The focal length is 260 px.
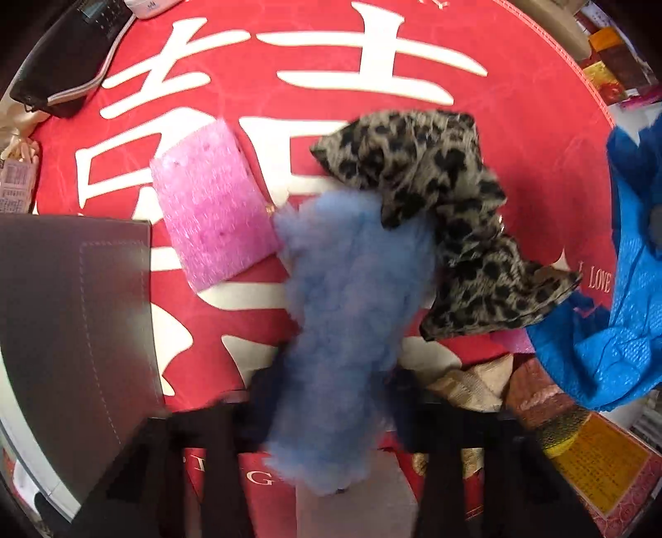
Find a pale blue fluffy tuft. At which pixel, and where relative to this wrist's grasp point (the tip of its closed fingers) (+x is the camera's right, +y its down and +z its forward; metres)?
(352, 315), offset (0.007, -0.022, -0.033)

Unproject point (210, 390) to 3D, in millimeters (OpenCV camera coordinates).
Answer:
(-71, 62, 127)

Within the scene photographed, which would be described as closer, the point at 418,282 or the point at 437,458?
the point at 437,458

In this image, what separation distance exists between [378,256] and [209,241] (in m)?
0.07

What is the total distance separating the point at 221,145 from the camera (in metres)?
0.09

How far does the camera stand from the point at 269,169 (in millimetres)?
112

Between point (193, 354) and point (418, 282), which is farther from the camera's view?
point (193, 354)

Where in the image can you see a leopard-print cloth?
(447, 232)

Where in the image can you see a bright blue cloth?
(621, 298)

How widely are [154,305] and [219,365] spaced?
5.1cm

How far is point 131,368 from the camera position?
0.10 metres

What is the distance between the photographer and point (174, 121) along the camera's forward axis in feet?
0.34

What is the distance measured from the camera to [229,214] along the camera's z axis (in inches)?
3.74

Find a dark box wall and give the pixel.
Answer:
[75, 315]

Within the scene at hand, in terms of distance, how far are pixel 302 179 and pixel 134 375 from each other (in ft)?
0.45

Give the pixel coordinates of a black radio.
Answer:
(70,54)

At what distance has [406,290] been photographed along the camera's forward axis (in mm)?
96

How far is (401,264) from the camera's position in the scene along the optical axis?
95 millimetres

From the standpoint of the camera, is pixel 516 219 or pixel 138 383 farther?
pixel 516 219

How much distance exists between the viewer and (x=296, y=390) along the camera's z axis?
98mm

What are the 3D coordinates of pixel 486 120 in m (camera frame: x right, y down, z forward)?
(0.095, -0.101, 0.113)

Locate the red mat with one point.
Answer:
[517, 137]
